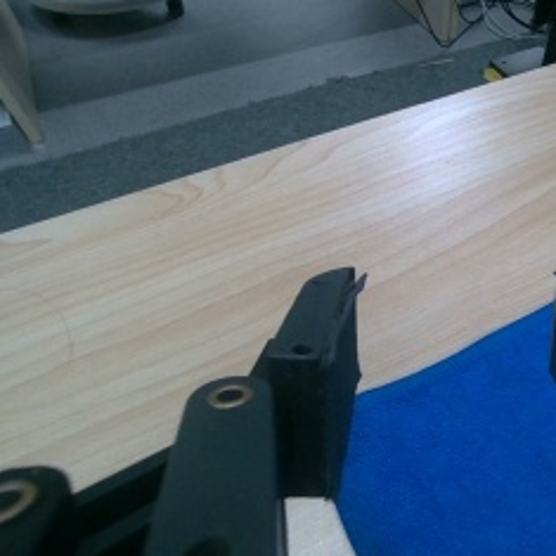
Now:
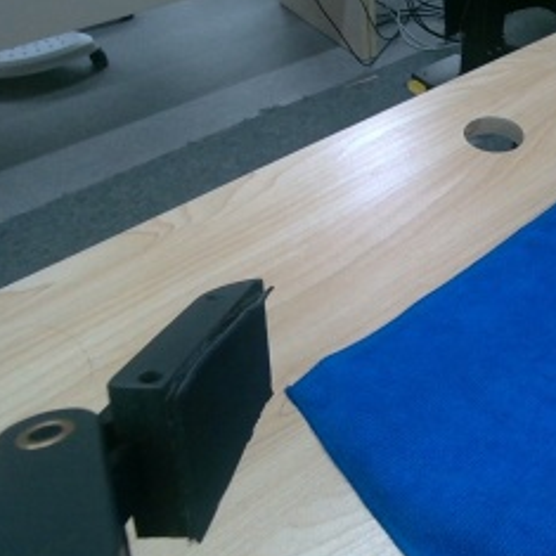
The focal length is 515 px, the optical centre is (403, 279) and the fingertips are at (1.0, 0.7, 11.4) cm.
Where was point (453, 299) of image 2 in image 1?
[534, 338]
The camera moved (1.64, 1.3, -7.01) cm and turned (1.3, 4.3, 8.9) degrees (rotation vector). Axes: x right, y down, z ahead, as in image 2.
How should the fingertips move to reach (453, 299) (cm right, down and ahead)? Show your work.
Match in image 1: (534, 338)
Lens distortion: small
Corrected for the turn = (534, 338) rotated by (-1.3, -4.3, -8.9) degrees = (502, 331)
Disparity in x = 502 - 453 = 49 px
Pixels from centre = 502 - 403 = 99 px
Depth = (focal length * move right - pixels from centre * move ahead) / disparity = (515 * 1.64 - 99 * (-7.01)) / 49 = (844.6 - (-693.99)) / 49 = 1538.59 / 49 = 31.4 cm
Right of the camera = (x - centre x) * depth / focal length = (453 - 403) * 31.4 / 515 = 3.0 cm
Down from the camera = (y - centre y) * depth / focal length = (299 - 279) * 31.4 / 515 = 1.2 cm
From the fingertips = (right, down, depth) - fingertips = (3.0, 1.2, 31.4) - (1.0, 0.7, 11.4) = (2.0, 0.5, 20.0) cm
Is that point where the fingertips would close? no
